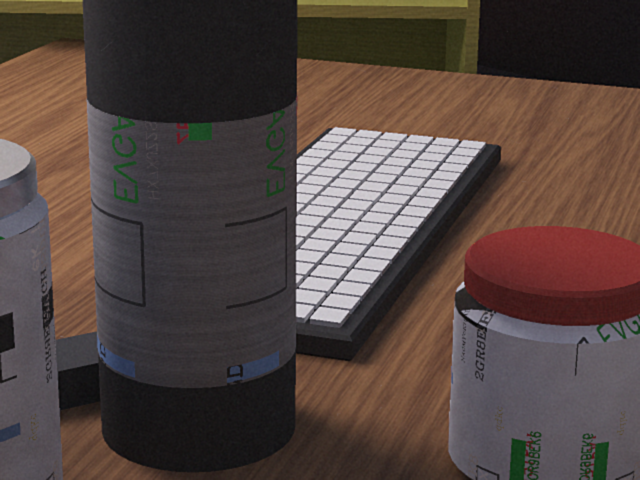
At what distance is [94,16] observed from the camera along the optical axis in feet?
1.969

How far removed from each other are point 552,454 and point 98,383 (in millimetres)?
222

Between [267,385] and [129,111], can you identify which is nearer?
[129,111]

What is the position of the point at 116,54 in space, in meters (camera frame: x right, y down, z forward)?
(-0.080, -0.073, 0.595)

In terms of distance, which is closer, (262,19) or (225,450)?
(262,19)

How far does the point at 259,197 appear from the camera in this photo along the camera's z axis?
0.618m

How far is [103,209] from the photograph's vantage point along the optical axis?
0.627 meters

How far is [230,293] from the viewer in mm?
624

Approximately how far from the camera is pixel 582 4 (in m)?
4.142

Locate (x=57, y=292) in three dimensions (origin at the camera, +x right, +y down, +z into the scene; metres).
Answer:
(-0.145, 0.029, 0.839)

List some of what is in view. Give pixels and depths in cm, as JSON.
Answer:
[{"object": "jar", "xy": [547, 357], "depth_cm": 59.6}]

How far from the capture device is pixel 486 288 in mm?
607

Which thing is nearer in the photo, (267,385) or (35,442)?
(35,442)

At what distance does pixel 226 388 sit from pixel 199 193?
88 millimetres

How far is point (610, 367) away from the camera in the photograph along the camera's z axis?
59.9 cm

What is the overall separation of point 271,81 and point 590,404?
7.13 inches

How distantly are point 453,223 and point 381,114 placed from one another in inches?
10.43

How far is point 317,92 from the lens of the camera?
1.256 m
